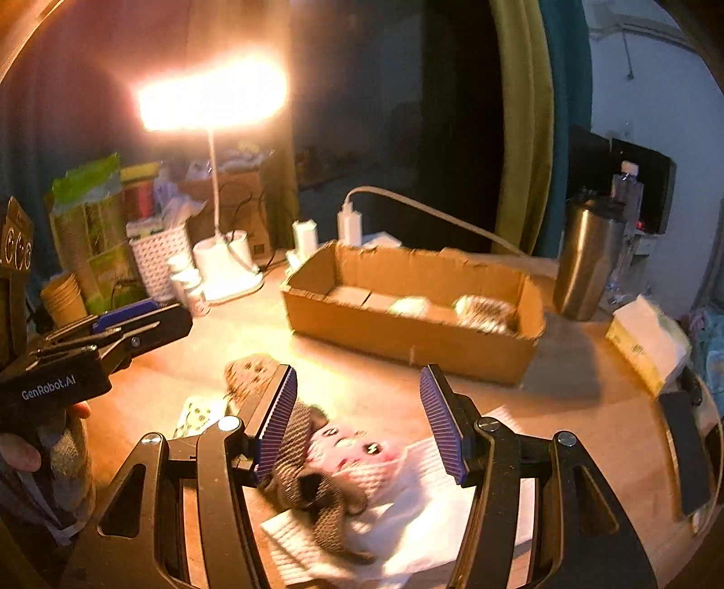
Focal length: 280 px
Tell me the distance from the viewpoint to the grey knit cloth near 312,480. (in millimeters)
Around 134 mm.
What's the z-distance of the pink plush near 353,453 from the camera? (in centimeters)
Around 16.2 cm.
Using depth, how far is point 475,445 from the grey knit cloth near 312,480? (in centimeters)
Around 10.9 cm.
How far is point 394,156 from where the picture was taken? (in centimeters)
Around 76.4 cm.
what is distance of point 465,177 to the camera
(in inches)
Around 32.5 in.
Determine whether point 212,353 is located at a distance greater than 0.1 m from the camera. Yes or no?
Yes.
